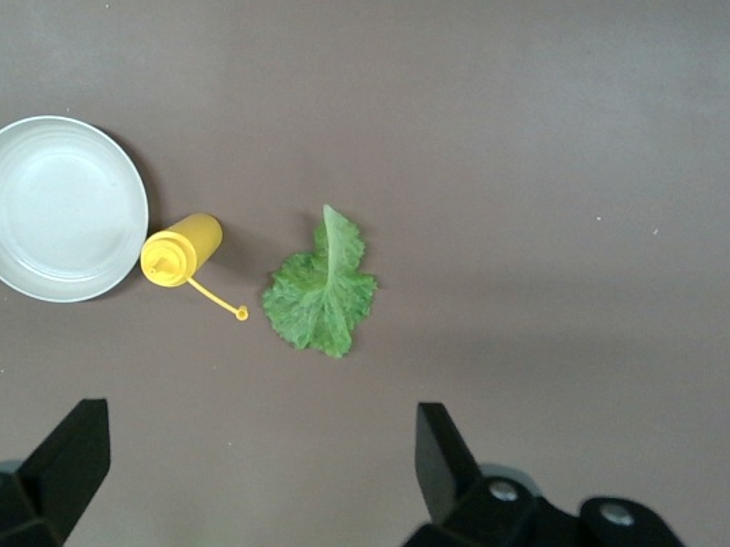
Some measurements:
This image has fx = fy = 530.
**Suppose two grippers wait at opposite side edges of the image. Which one, left or right, has the longer reach to the yellow squeeze bottle at (x=179, y=249)?**
right

**Does hugging the left side of the frame give more or less clearance from the yellow squeeze bottle at (x=179, y=249) than hugging the right side?**
less

